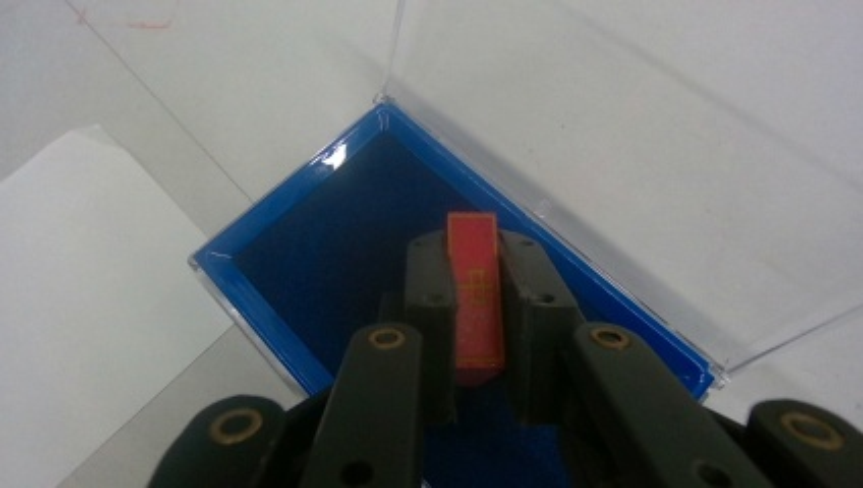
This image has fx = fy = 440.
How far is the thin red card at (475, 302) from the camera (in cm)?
9.8
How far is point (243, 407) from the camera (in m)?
0.060
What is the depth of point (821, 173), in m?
0.159
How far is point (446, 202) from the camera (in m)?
0.141
